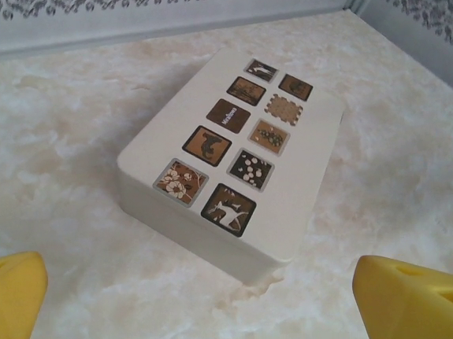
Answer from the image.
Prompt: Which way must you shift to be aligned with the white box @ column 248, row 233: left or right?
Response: Right

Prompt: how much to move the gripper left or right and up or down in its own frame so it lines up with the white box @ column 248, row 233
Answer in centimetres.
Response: Right: 4.1cm, down: 9.9cm

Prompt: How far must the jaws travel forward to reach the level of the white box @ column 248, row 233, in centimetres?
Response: 13.6cm

